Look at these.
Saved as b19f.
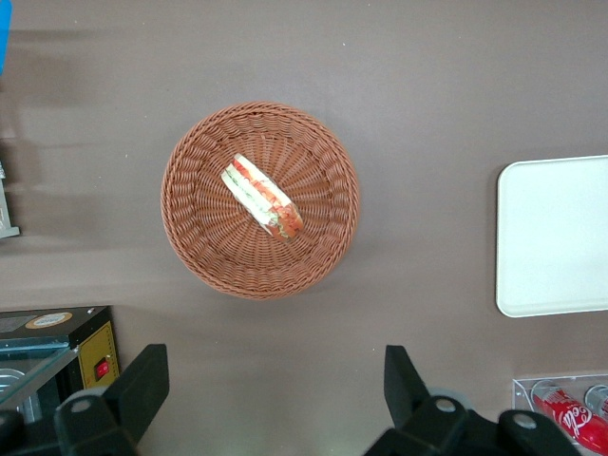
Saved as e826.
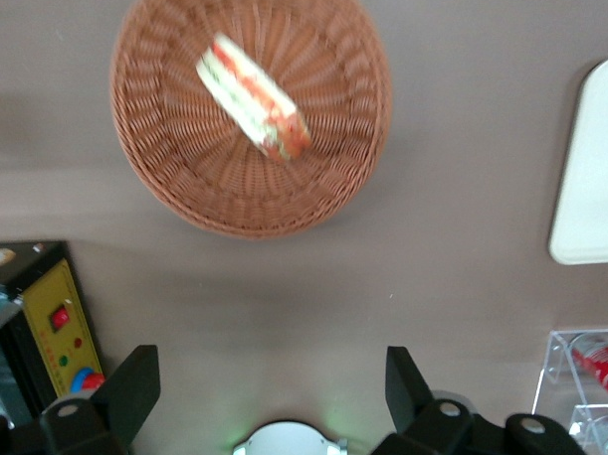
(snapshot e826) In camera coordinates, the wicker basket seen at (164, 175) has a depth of 44.7 cm.
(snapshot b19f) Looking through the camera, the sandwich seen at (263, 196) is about 49.8 cm away.
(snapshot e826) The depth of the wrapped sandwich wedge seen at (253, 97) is 36.2 cm.
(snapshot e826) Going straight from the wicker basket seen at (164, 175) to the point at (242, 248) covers 14.4 cm.
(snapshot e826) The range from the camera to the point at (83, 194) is 49.8 cm.
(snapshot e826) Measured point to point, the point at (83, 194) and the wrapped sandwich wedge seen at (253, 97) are 28.7 cm apart.
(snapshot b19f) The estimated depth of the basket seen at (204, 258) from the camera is 58.4 cm.
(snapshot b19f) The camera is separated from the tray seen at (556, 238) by 61.7 cm.
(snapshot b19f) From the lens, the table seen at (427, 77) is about 57.2 cm away.
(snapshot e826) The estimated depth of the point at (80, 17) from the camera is 42.1 cm.
